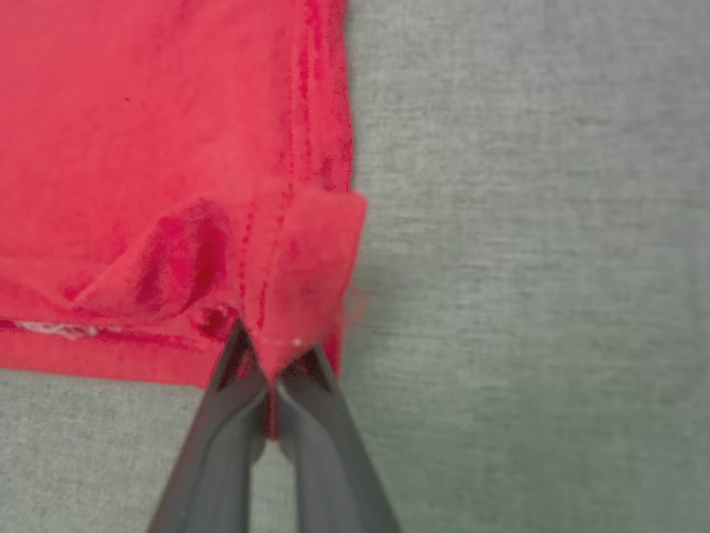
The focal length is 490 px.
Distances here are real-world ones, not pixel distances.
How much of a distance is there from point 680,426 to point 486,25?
0.355 feet

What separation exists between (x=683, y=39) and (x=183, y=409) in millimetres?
157

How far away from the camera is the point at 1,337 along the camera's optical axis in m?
0.121

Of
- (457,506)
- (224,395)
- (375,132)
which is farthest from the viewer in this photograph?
(375,132)

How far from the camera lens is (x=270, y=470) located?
0.106m

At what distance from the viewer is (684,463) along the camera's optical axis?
0.107 meters

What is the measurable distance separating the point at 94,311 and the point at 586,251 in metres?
0.121

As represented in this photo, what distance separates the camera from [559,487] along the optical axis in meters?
0.106

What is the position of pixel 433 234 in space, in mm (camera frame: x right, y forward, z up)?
(18, 122, 8)

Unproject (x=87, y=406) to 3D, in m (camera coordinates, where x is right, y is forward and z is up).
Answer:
(-0.070, 0.114, -0.037)

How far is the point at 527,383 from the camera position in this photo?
112mm

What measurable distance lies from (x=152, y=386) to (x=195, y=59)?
97 millimetres

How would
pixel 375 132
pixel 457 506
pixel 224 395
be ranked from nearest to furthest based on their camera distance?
pixel 224 395 < pixel 457 506 < pixel 375 132

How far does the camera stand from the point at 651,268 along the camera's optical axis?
4.64 inches

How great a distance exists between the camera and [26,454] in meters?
0.111

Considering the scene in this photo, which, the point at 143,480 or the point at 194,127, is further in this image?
the point at 194,127

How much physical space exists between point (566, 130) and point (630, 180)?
1.9cm

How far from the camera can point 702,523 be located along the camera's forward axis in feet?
0.339

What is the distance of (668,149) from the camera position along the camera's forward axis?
0.415 ft

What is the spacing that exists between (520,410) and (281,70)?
10.6 centimetres

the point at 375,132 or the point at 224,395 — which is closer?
the point at 224,395

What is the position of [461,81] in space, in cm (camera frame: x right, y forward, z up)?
(2.7, 13.4, 4.8)
